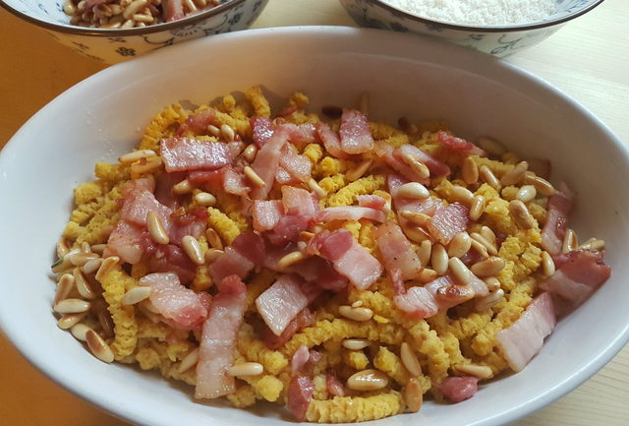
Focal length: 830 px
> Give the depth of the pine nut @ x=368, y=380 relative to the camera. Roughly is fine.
0.28 metres
